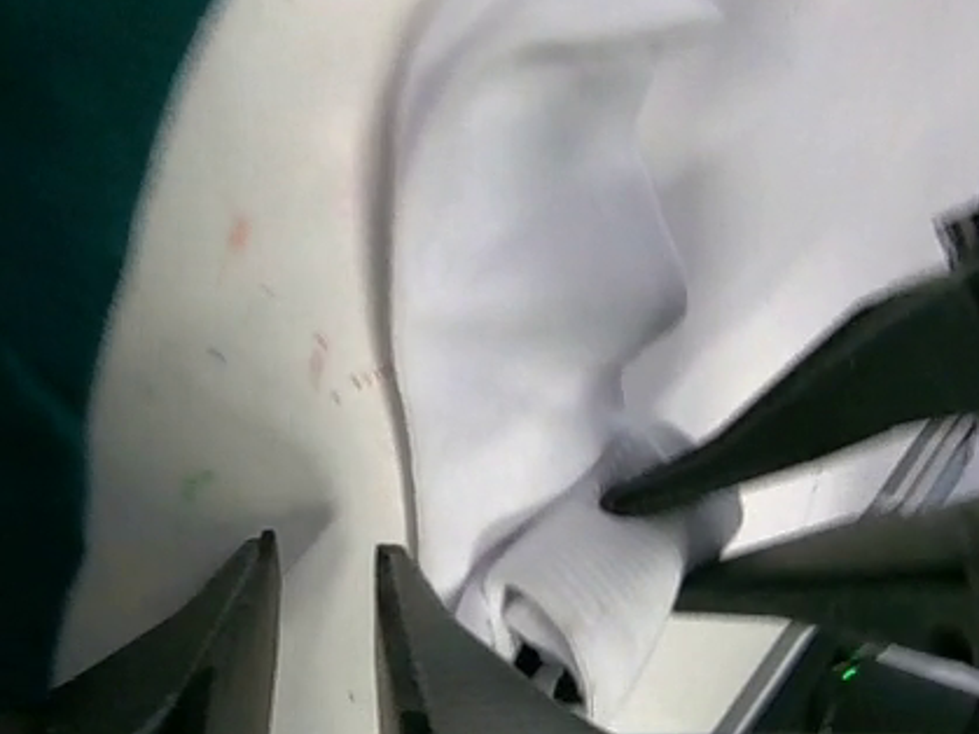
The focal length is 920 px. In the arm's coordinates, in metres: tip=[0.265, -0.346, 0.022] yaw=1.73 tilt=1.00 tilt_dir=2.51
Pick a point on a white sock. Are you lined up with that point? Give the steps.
White sock: pixel (533, 258)
Where the gripper would land, going straight down: (274, 543)
Error right in the image ≈ 0.066 m
Error up in the image ≈ 0.047 m
Image right, in the arm's axes = (cos(yaw), sin(yaw)) = (cos(1.73), sin(1.73)) = (-0.159, 0.987)
Image up, in the arm's axes = (-sin(yaw), cos(yaw)) = (-0.987, -0.159)
Move = error right × image right + error up × image up = 0.066 × (-0.159, 0.987) + 0.047 × (-0.987, -0.159) = (-0.057, 0.058) m
Goal = tip + move = (0.265, -0.346) + (-0.057, 0.058) = (0.208, -0.288) m
Length of the move = √((-0.057)² + 0.058²) = 0.081 m
Lined up (within 0.02 m)? 0.081 ≥ 0.02, so no
